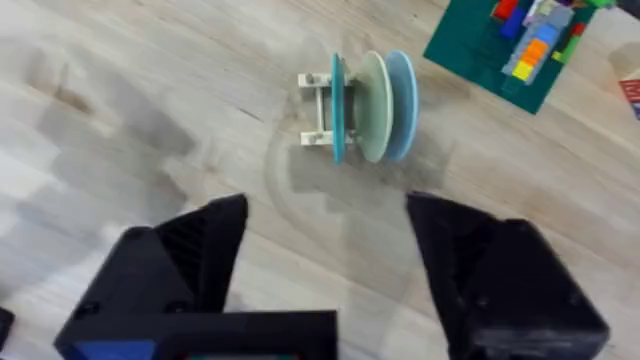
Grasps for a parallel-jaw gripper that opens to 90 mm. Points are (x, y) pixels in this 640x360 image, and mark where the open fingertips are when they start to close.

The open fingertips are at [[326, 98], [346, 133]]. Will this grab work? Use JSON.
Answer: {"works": false, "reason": "finger_hits_object"}

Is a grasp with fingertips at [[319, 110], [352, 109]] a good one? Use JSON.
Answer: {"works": true}

